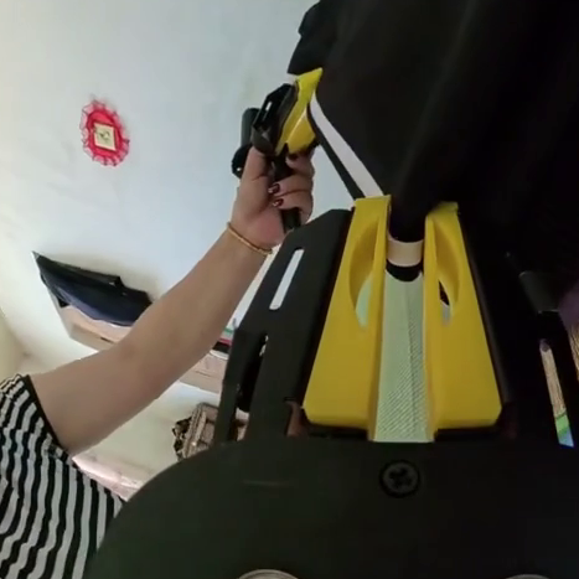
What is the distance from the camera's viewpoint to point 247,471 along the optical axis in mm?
58

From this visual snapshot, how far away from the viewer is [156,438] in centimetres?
423.6

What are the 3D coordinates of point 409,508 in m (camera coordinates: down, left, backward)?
(0.035, -0.016, -0.048)

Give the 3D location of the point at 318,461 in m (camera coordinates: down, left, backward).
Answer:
(0.029, -0.003, -0.057)

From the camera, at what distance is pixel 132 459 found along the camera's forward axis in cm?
398.8

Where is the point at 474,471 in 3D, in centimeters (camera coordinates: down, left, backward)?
(3.1, -2.7, -4.8)

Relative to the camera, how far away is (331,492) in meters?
0.053

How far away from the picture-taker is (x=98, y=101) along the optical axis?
0.868 metres

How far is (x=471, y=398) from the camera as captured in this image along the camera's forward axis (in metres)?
0.062

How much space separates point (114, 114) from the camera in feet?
2.944

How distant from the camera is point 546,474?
0.043 metres

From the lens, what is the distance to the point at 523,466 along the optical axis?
4.5cm
